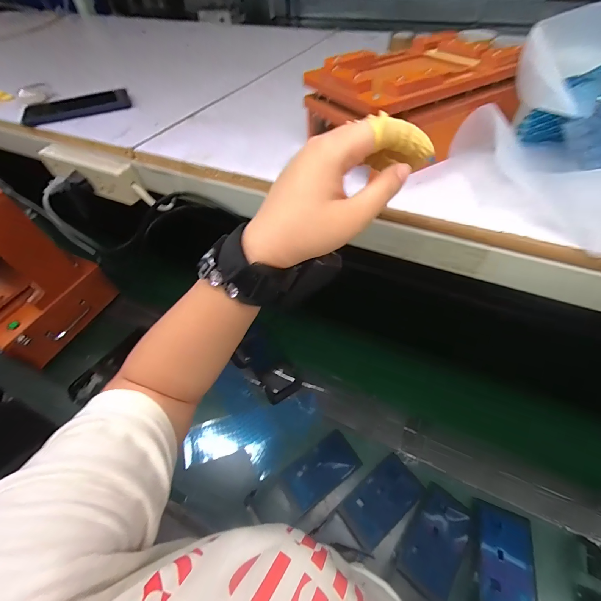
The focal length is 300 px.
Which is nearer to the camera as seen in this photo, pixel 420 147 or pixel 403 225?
pixel 420 147

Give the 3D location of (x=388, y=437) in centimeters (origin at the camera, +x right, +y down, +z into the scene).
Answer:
(18.0, 28.0, 60.8)

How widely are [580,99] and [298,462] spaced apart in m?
0.631

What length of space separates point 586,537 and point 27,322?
1.125 m

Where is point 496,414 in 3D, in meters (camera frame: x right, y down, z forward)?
(0.376, 0.219, 0.570)

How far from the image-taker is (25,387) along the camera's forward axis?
30.68 inches

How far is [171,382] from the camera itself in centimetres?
27.5

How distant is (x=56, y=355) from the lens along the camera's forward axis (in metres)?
0.737

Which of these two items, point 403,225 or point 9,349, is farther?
point 9,349

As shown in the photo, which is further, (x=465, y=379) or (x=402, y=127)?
(x=465, y=379)

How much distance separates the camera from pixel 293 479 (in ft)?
1.803

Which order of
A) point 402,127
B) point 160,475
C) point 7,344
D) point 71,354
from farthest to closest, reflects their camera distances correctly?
1. point 71,354
2. point 7,344
3. point 160,475
4. point 402,127

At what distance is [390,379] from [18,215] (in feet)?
2.819

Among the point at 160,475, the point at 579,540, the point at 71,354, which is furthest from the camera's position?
the point at 71,354

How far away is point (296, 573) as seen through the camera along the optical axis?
193 mm

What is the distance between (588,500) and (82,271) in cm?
111.4

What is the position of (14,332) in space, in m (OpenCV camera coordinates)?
(-0.622, 0.070, 0.646)

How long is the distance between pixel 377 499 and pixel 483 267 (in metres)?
0.446

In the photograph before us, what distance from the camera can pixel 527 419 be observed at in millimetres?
544

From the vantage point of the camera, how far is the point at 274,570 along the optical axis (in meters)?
0.189

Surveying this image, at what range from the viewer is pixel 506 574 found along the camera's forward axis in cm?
44.9

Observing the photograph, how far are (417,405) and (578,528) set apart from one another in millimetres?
301

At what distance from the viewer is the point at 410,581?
45.9cm
